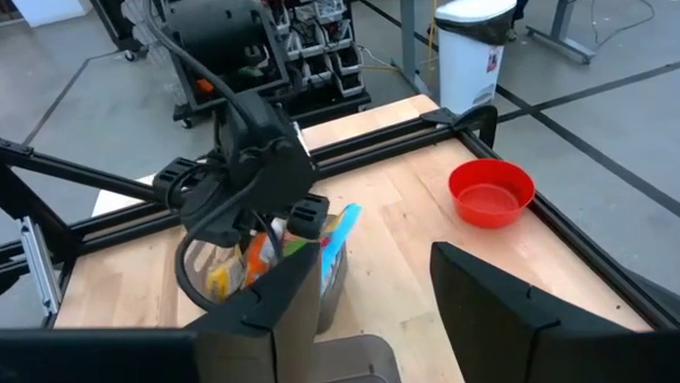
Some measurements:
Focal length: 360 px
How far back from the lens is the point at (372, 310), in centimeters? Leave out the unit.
45.3

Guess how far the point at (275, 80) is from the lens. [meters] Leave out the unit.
0.287

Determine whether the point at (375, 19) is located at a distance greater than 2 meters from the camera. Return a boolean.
true

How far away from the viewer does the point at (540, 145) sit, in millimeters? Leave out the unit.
1940

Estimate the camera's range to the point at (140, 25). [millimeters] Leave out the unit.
2243

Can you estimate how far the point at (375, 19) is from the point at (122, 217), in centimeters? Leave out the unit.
375.4

